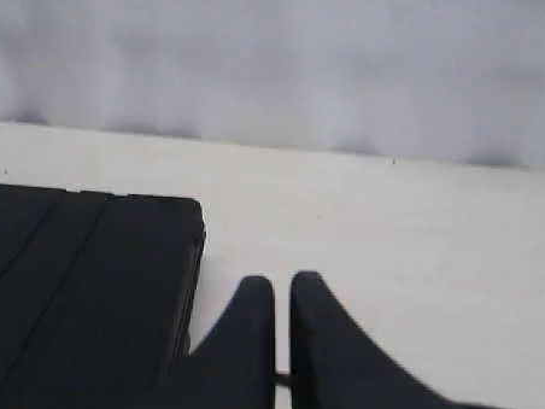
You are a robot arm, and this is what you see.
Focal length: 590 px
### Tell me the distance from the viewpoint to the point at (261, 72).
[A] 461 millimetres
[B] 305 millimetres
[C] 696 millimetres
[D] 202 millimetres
[C] 696 millimetres

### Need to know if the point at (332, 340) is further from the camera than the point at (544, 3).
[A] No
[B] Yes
[A] No

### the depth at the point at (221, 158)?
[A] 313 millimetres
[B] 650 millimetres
[B] 650 millimetres

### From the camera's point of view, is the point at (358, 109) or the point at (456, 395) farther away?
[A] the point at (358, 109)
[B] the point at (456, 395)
[A] the point at (358, 109)

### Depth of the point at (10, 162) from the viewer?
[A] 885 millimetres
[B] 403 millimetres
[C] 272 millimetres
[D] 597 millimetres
[D] 597 millimetres

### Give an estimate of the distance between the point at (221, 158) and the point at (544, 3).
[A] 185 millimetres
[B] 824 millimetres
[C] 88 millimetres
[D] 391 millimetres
[D] 391 millimetres

